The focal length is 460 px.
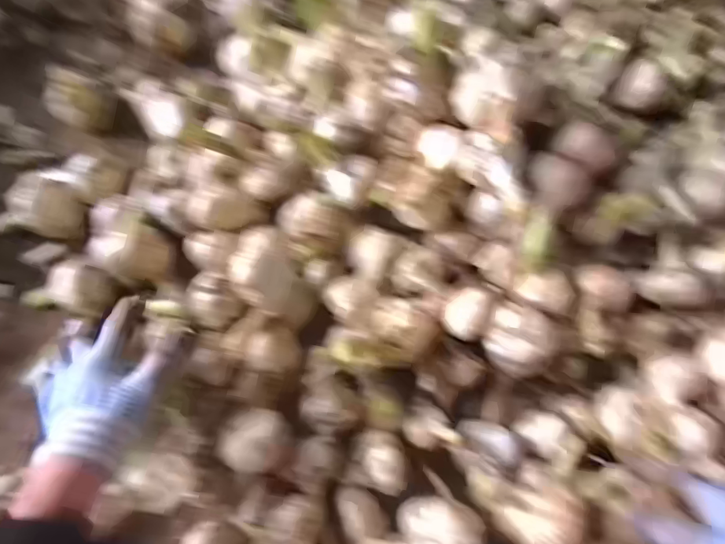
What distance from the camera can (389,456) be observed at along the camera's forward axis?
41.4cm

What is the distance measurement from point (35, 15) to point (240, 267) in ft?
1.65

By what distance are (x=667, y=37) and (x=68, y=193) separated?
2.567 ft

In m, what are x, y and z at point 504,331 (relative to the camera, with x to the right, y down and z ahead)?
(0.123, 0.052, 0.403)

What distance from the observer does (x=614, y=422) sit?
0.43 meters

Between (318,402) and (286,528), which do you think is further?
(318,402)

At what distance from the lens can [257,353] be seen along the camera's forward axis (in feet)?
1.37

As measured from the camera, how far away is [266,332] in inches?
16.77

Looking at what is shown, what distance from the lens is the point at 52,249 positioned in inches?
19.45

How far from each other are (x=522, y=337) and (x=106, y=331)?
1.136 feet

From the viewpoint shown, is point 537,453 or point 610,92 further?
point 610,92

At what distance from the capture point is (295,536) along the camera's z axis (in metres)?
0.37

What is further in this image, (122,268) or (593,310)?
(122,268)

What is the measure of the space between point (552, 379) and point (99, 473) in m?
0.41

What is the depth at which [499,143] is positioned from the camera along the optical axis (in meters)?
0.36

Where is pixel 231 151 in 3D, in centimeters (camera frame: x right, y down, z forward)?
(-13.5, -12.4, 47.8)

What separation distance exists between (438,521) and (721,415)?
268 mm

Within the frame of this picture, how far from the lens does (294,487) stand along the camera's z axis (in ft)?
1.28

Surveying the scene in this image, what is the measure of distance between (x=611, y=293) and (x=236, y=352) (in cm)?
33.4

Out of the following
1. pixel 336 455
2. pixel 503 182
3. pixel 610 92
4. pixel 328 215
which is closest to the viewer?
pixel 503 182

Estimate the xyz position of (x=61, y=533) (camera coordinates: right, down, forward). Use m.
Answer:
(-0.186, 0.161, 0.285)

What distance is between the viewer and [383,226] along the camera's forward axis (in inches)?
17.39

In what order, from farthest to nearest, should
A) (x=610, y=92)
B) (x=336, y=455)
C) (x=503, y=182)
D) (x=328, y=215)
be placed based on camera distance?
1. (x=610, y=92)
2. (x=328, y=215)
3. (x=336, y=455)
4. (x=503, y=182)
